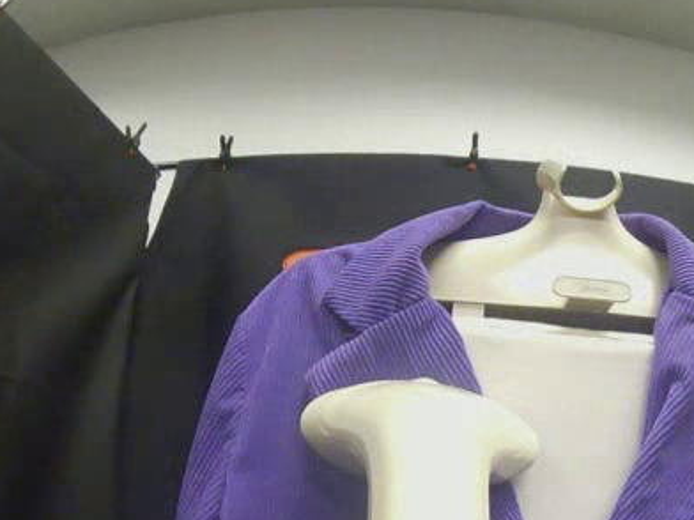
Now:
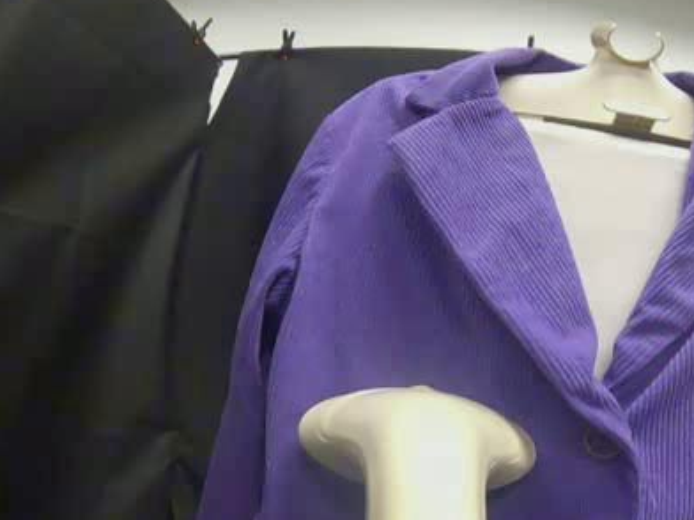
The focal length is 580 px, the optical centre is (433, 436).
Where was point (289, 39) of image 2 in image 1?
[227, 146]
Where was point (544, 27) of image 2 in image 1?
[489, 120]
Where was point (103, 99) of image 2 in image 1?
[35, 228]
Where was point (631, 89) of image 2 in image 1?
[584, 248]
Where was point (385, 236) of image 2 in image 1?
[309, 493]
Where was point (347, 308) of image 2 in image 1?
out of view
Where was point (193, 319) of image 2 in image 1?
[144, 458]
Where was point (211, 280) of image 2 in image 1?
[159, 417]
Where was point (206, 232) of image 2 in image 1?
[151, 365]
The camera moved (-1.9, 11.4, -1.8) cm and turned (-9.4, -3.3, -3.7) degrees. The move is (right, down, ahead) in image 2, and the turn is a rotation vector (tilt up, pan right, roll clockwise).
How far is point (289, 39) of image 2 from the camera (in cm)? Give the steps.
Match in image 1: (227, 146)
Lens distortion: too large to triangulate
Depth by eye ≈ 111.3 cm
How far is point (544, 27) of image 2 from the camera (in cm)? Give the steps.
Match in image 1: (489, 120)
Lens distortion: too large to triangulate
Depth by eye ≈ 146.3 cm
